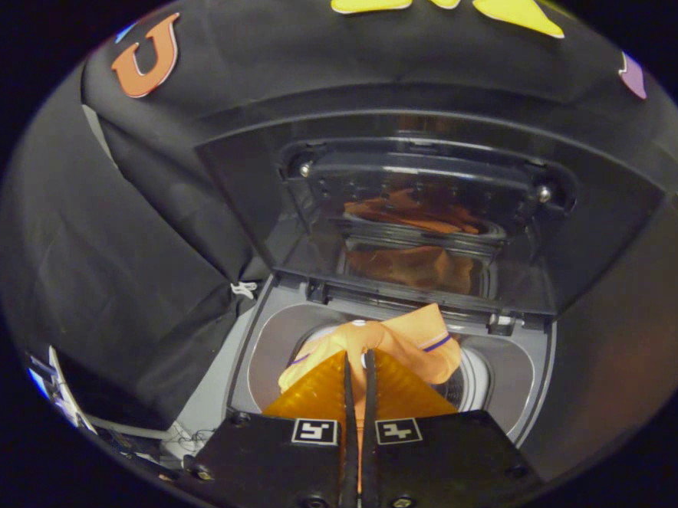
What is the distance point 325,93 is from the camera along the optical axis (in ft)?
1.169

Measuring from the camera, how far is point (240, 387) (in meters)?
0.253

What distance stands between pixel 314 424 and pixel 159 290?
1.030 meters

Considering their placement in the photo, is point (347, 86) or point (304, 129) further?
point (347, 86)

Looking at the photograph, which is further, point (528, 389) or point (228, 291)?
point (228, 291)

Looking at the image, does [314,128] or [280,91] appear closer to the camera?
[314,128]

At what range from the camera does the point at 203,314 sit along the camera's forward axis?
3.394 ft

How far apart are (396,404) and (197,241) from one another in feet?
3.207

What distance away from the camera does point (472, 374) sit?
23.7cm

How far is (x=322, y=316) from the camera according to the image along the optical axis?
1.002ft

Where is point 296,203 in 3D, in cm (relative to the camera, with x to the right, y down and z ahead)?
(-3.4, -4.5, 18.7)

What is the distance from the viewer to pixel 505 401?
6.86 inches

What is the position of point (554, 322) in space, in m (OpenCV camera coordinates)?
(0.226, 0.085, 0.177)

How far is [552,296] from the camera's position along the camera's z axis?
0.160 metres

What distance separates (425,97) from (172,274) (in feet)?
3.394

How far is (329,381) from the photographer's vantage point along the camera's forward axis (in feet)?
0.344

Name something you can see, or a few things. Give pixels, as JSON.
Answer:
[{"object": "small white cord knot", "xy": [243, 288]}, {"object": "orange garment", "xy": [409, 339]}, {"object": "washing machine lid", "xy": [624, 205]}]

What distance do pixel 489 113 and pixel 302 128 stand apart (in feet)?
1.258
